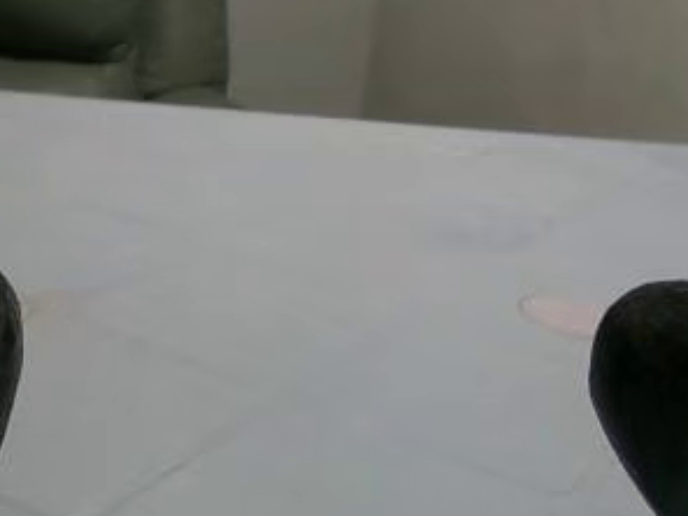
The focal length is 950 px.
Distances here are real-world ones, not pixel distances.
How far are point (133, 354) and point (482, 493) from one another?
0.142 metres

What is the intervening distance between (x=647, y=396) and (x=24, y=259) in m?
0.380

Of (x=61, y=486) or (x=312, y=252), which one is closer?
(x=61, y=486)

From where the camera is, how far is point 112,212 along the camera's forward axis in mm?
510

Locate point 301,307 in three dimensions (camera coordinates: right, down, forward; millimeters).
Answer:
(-20, 22, 433)

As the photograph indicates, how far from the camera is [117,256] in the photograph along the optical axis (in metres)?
0.452

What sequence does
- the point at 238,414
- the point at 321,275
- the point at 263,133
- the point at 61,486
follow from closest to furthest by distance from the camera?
the point at 61,486
the point at 238,414
the point at 321,275
the point at 263,133

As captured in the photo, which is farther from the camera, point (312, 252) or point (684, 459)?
point (312, 252)

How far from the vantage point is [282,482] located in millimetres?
306

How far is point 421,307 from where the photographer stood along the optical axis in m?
0.457

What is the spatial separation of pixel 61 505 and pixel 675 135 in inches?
37.24

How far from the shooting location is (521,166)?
771mm

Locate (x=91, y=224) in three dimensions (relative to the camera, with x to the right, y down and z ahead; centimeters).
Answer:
(-13.5, -1.9, 48.9)

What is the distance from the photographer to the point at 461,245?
1.817 feet

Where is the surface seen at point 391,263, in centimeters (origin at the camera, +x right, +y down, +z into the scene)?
(2.5, 0.2, 50.6)

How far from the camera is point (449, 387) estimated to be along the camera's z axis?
0.386m

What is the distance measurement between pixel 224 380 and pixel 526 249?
26.0 centimetres

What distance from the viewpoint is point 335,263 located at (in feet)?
1.616

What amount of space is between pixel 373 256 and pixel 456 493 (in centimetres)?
20.7

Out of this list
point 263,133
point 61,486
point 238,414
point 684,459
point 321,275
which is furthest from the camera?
point 263,133

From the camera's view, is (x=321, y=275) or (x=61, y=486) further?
(x=321, y=275)

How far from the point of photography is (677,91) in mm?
1073
